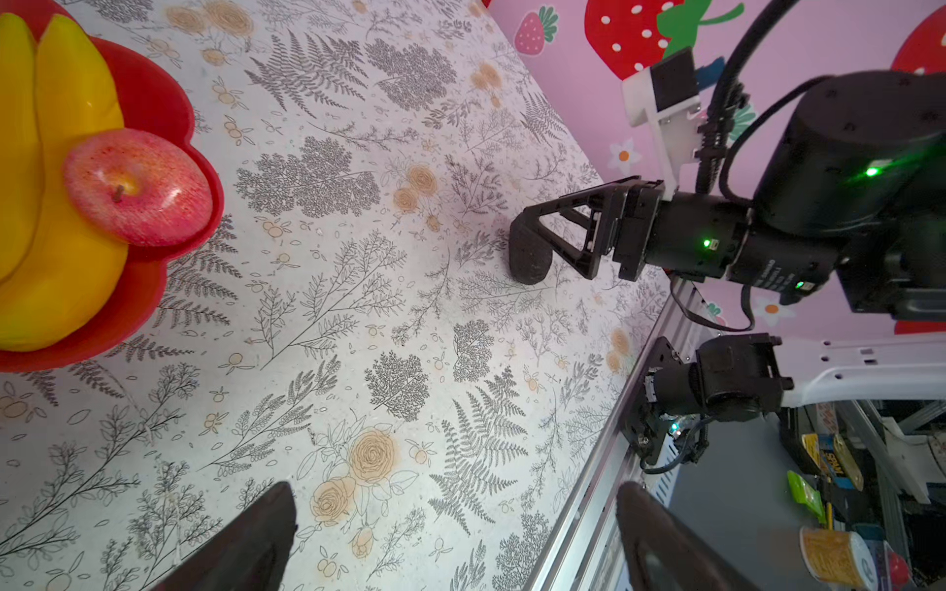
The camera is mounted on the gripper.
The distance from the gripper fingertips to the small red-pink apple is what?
23.5 cm.
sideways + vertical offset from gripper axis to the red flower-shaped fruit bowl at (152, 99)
Left by 21.9 cm; up by 10.8 cm.
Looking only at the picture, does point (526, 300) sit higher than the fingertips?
Yes.
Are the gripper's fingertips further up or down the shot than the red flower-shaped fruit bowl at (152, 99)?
Down.
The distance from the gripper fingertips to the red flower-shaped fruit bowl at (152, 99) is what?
32.8 cm.
